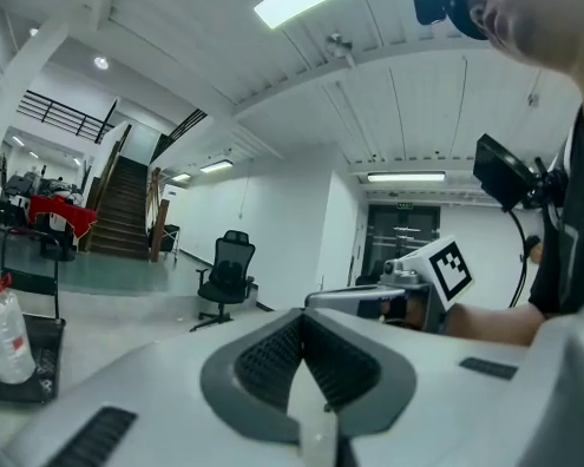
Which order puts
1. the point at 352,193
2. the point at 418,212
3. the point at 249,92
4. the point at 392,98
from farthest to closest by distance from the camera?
1. the point at 418,212
2. the point at 352,193
3. the point at 249,92
4. the point at 392,98

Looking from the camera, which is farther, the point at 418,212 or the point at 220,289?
the point at 418,212

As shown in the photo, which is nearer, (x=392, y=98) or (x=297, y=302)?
(x=392, y=98)

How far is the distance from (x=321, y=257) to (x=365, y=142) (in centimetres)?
187.6

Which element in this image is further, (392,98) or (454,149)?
(454,149)

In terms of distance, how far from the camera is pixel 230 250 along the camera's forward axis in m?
2.239

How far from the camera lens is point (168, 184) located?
5.075 m

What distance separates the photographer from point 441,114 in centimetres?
140.1

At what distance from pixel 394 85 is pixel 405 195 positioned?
3167 mm

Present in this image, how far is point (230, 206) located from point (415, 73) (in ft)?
12.719

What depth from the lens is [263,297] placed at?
2.875 metres

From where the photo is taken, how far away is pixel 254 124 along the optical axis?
7.708 ft

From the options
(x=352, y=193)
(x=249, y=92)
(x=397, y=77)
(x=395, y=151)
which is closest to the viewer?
(x=397, y=77)

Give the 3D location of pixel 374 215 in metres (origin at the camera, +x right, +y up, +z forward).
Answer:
(2.270, 0.490, 4.570)

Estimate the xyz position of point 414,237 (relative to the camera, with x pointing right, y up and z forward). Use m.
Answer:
(3.081, -0.139, 3.908)

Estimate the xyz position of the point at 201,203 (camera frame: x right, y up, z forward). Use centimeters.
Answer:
(-256.7, 82.3, 470.4)

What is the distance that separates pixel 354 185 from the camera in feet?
11.159

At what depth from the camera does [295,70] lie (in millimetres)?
1398

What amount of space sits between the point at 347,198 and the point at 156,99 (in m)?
7.239

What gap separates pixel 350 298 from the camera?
0.569ft

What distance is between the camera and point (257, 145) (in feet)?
10.197

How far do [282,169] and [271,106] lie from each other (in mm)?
1210

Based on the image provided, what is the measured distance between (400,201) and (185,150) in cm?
493.9
